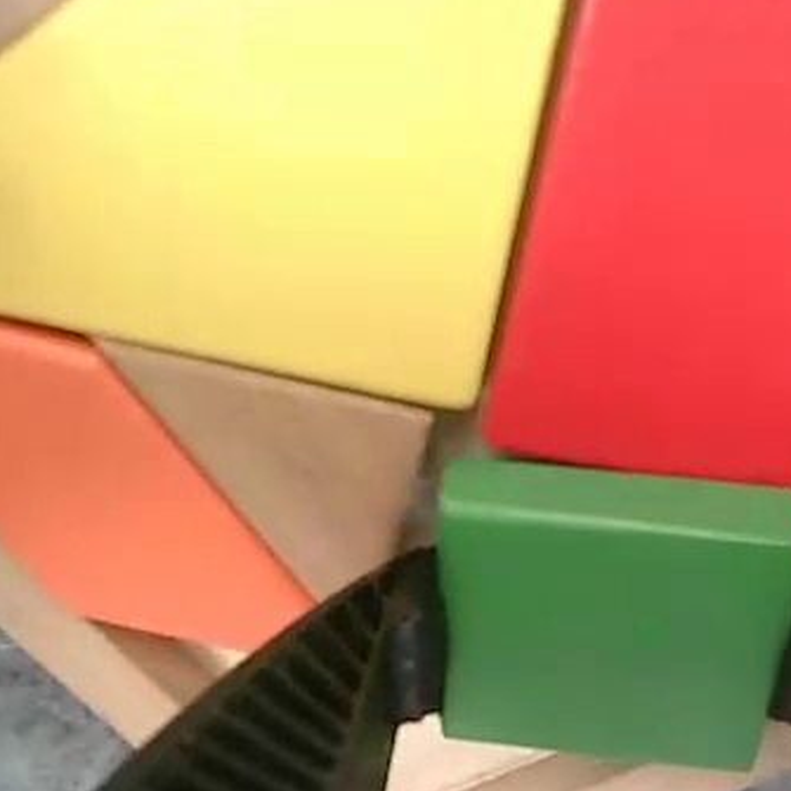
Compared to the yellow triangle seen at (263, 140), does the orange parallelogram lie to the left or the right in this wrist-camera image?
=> left
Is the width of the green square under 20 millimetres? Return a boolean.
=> False
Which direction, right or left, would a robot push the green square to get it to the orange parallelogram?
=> left
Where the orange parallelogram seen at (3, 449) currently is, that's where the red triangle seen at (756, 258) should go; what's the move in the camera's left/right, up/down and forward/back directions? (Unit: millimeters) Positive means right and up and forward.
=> (-78, -18, 18)
